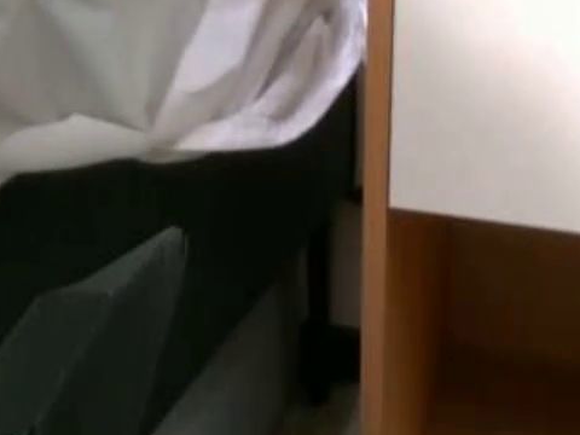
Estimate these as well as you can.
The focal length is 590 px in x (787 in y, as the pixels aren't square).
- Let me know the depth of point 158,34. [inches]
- About 5.5in
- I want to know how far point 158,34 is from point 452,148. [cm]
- About 16.4cm
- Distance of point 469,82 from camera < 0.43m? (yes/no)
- Yes
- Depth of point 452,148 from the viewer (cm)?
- About 26.7cm
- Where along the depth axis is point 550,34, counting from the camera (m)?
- About 0.239m
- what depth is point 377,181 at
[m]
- About 0.286m
